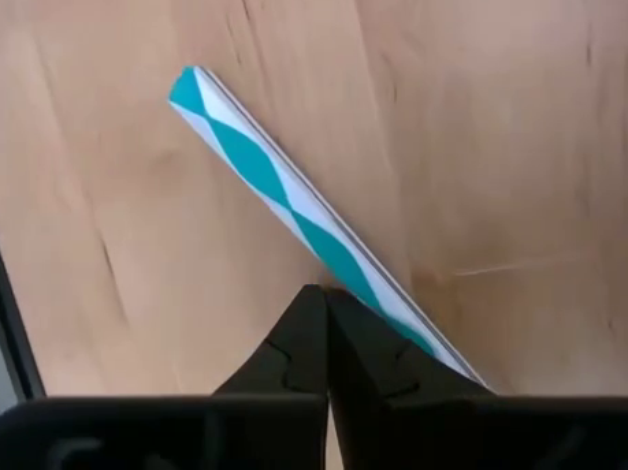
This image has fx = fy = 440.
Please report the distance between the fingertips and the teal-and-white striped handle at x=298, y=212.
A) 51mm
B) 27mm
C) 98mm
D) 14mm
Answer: B) 27mm
